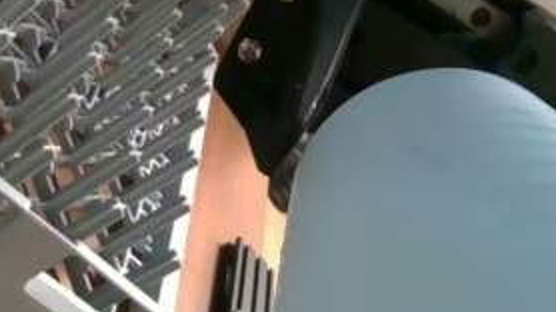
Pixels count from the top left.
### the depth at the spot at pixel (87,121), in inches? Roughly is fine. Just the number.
21

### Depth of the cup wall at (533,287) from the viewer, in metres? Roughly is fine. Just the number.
0.07

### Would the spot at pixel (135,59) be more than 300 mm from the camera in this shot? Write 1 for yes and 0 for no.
1

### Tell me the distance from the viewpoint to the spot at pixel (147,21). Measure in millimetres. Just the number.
627

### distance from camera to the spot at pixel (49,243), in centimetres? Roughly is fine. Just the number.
32

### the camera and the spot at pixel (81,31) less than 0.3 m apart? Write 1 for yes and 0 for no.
0

